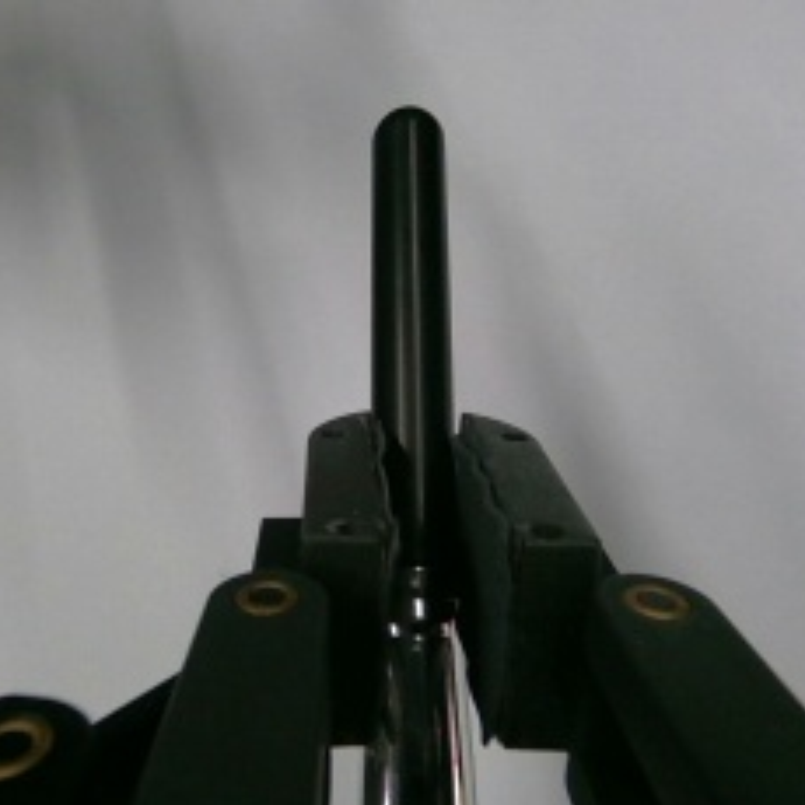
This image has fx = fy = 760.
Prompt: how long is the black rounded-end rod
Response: close to 2.3 in

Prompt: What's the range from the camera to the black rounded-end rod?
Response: The camera is 3.6 in from the black rounded-end rod.

